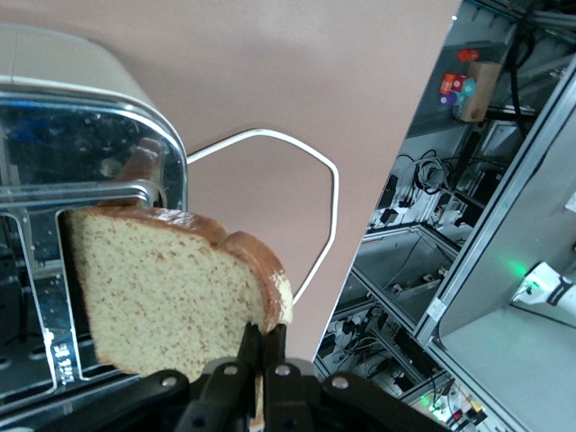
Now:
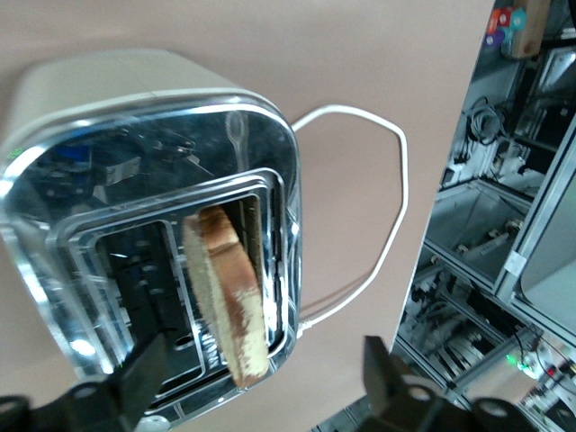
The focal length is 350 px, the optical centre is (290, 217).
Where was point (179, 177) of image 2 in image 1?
[34, 172]
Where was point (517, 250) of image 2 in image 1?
[440, 297]
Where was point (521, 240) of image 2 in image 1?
[444, 288]
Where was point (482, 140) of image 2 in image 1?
[427, 189]
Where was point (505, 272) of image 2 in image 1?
[427, 316]
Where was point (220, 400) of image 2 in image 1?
hidden
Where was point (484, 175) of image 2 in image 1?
[425, 221]
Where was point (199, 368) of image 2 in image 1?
[50, 382]
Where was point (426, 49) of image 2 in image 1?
[367, 94]
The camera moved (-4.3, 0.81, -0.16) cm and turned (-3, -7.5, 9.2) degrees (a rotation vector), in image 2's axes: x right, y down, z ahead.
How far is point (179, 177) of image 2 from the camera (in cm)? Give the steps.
In image 1: (34, 172)
Lens distortion: small
Without the rotation = (34, 172) rotated by (3, 7.5, -9.2) degrees = (93, 193)
Shift in x = 93 − 179 = -86 px
Pixels from centre = 93 − 290 = -197 px
Depth = (focal length × move right − pixels from centre × move ahead) ÷ shift = (350 × (-4.3) − (-197) × (-0.16)) ÷ (-86) = (-1505 − 31.52) ÷ (-86) = -1536.52 ÷ (-86) = 17.9 cm
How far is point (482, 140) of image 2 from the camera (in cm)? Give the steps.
In image 1: (427, 189)
Lens distortion: small
Without the rotation = (427, 189) rotated by (3, 7.5, -9.2) degrees = (476, 141)
Shift in x = 476 − 482 = -6 px, too small to triangulate
Estimated depth ≈ 180.0 cm
